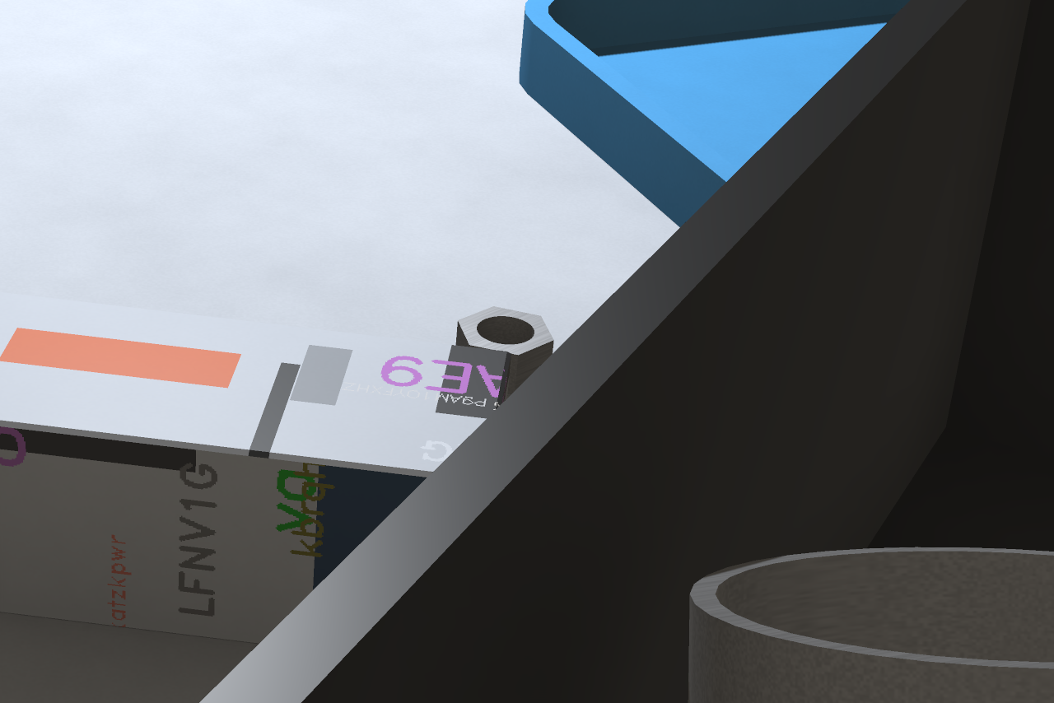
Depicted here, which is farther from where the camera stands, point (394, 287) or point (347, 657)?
point (394, 287)

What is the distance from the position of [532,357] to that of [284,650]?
11.25 inches

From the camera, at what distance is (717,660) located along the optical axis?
0.880ft

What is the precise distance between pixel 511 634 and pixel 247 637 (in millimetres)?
159

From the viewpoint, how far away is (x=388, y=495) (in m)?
0.418

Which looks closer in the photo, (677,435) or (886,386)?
(677,435)

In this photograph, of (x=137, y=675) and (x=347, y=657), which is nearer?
(x=347, y=657)

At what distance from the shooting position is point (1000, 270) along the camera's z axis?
499 mm

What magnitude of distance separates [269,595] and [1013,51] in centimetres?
18.1

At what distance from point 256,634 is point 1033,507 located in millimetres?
167

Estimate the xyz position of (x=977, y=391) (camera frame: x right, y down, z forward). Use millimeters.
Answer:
(97, 9, 514)

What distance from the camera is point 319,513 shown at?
421 millimetres

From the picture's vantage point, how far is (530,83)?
666mm

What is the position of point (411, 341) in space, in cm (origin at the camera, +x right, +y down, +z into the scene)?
(-2.2, -0.2, 45.5)

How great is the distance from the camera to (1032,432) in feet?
1.680

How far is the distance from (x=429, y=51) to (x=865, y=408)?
285mm

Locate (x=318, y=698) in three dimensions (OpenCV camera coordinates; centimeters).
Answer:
(-2.1, 3.4, 23.6)

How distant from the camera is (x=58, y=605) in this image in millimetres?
436

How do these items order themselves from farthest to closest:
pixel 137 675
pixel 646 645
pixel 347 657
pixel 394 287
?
pixel 394 287 > pixel 137 675 > pixel 646 645 > pixel 347 657

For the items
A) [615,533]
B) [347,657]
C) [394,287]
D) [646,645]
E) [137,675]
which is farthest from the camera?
[394,287]

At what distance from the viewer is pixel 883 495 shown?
477mm

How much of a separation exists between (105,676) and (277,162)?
219 millimetres

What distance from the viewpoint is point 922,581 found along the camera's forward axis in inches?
12.35
